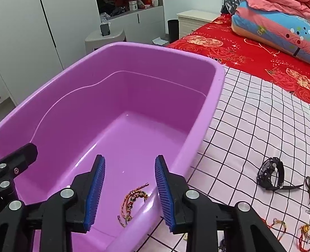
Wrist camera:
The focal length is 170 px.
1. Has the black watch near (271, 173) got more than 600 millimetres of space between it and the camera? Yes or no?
No
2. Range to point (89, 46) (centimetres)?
113.8 centimetres
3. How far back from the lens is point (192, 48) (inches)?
29.5 inches
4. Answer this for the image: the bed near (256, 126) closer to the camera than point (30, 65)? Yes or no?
Yes
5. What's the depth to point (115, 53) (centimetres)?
34.2 centimetres
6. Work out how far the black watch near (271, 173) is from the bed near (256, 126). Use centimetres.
15.7 centimetres
